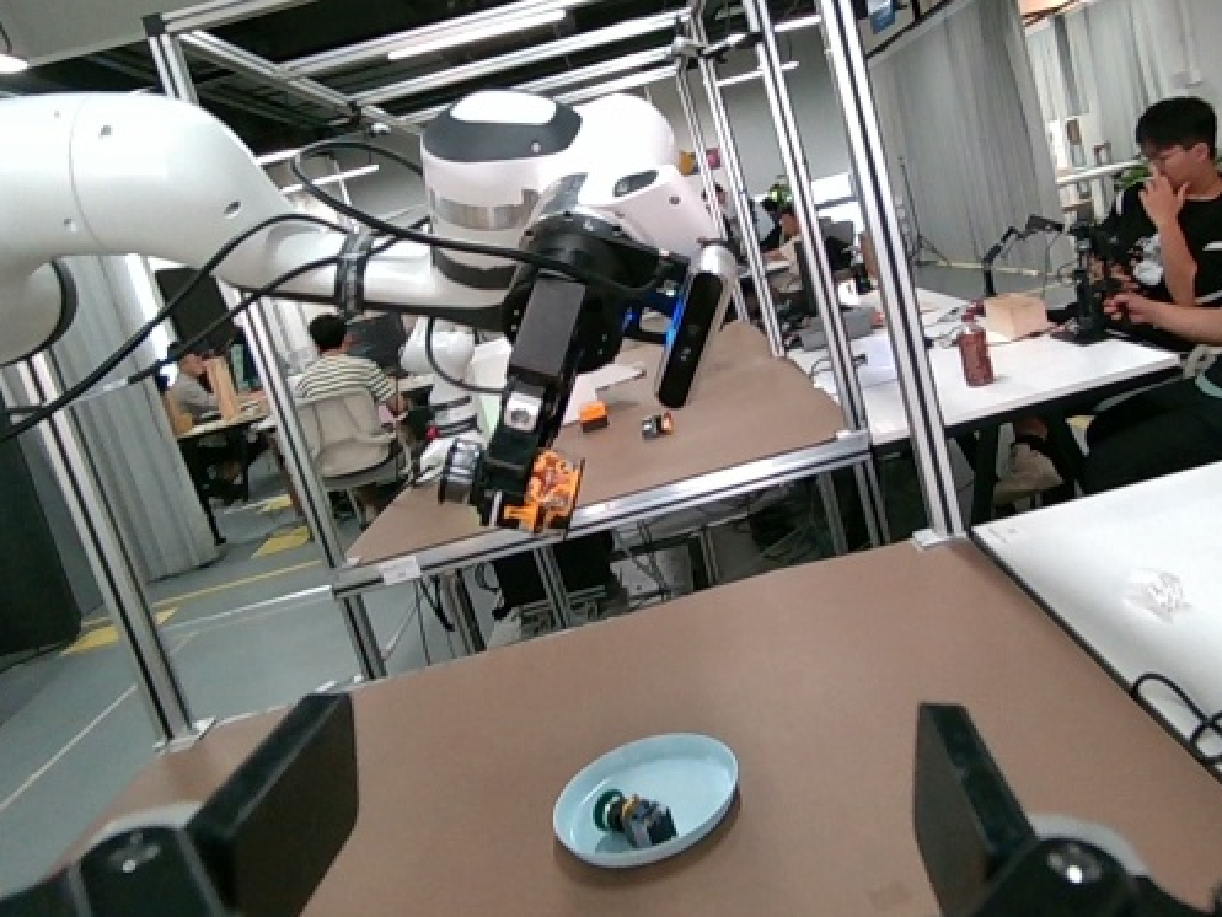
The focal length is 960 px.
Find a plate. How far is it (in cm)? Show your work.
Position in the image: (687, 770)
Edge pixels: (563, 842), (733, 758)
Size in the image = √((733 − 563)² + (842 − 758)²) = 190 px
Actual size ≈ 18.1 cm
Distance = focal length × actual size / size in the image = 960 × 18.1 / 190 = 91.5 cm
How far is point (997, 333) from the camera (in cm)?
269.2
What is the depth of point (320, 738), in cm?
13.6
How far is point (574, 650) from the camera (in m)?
1.328
